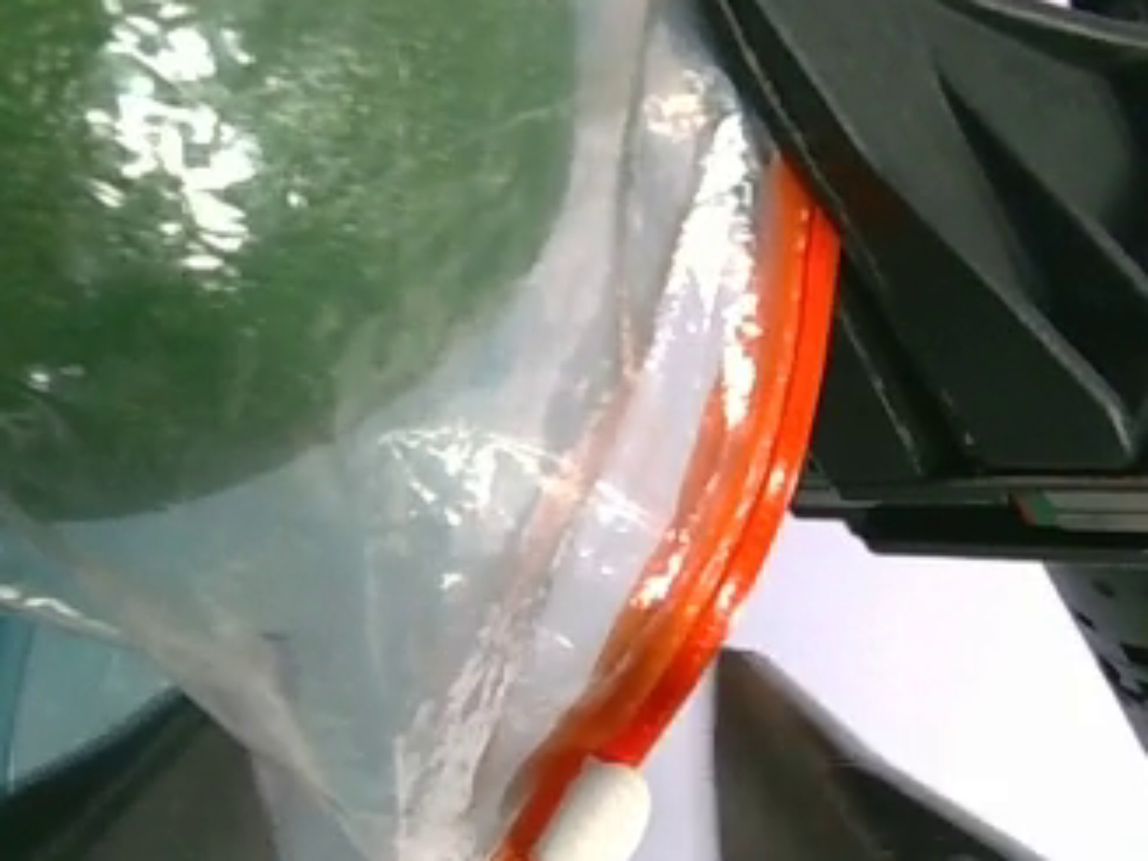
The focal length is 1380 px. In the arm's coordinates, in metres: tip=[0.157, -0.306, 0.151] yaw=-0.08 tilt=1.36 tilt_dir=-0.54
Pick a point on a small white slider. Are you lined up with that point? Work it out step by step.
Small white slider: pixel (593, 834)
Going straight down, the gripper lands at: (500, 672)
Offset right in the image ≈ -0.014 m (measured parallel to the ground, though from here the point appears right of the landing spot)
Offset up in the image ≈ 0.003 m
Image right, in the arm's axes = (cos(yaw), sin(yaw)) = (cos(-0.08), sin(-0.08)) = (0.997, -0.080)
Image up, in the arm's axes = (-sin(yaw), cos(yaw)) = (0.080, 0.997)
Move = offset right × image right + offset up × image up = -0.014 × (0.997, -0.080) + 0.003 × (0.080, 0.997) = (-0.014, 0.004) m
Target = tip + move = (0.157, -0.306) + (-0.014, 0.004) = (0.143, -0.302) m
Length of the move = √((-0.014)² + 0.004²) = 0.015 m
Lined up (within 0.02 m)? 0.015 < 0.02, so yes
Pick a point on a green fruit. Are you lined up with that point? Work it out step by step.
Green fruit: pixel (5, 82)
Going straight down, the gripper lands at: (500, 672)
Offset right in the image ≈ 0.023 m (measured parallel to the ground, though from here the point appears left of the landing spot)
Offset up in the image ≈ 0.069 m
Image right, in the arm's axes = (cos(yaw), sin(yaw)) = (cos(-0.08), sin(-0.08)) = (0.997, -0.080)
Image up, in the arm's axes = (-sin(yaw), cos(yaw)) = (0.080, 0.997)
Move = offset right × image right + offset up × image up = 0.023 × (0.997, -0.080) + 0.069 × (0.080, 0.997) = (0.028, 0.067) m
Target = tip + move = (0.157, -0.306) + (0.028, 0.067) = (0.185, -0.239) m
Length of the move = √(0.028² + 0.067²) = 0.073 m
Lined up (within 0.02 m)? 0.073 ≥ 0.02, so no
